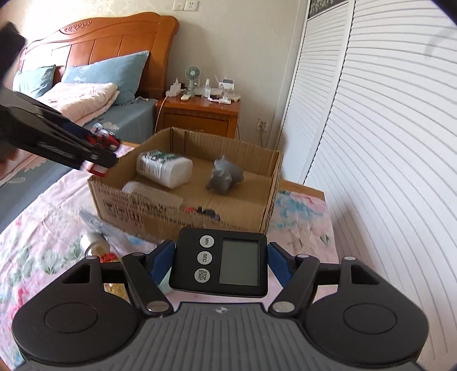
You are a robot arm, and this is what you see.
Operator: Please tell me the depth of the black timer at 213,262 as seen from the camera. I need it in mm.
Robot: It's 119 mm away.
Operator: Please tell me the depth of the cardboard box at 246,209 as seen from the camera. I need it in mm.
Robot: It's 343 mm away.
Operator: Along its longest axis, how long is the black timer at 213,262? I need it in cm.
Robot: About 5.6 cm, I think.
